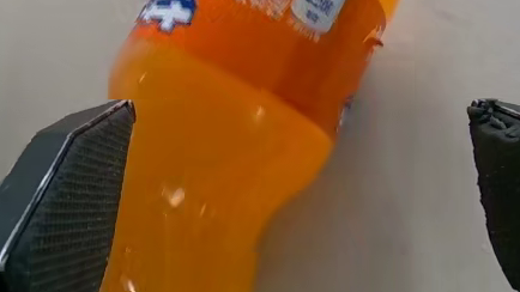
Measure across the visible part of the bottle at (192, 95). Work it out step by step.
Real span ~ 5.9 cm
Edge pixels: (117, 61), (326, 157)
Span in the image = sqrt((326 - 117)**2 + (157 - 61)**2) = 230 px
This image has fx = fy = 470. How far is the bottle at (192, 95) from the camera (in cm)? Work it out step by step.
Distance from the camera = focal length * real span / span in the image = 470 * 5.9 / 230 = 12.1 cm
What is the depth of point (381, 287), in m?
0.118
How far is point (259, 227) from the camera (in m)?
0.120
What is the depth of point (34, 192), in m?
0.064
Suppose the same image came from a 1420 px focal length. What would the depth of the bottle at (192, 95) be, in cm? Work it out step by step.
Distance from the camera = focal length * real span / span in the image = 1420 * 5.9 / 230 = 36.4 cm
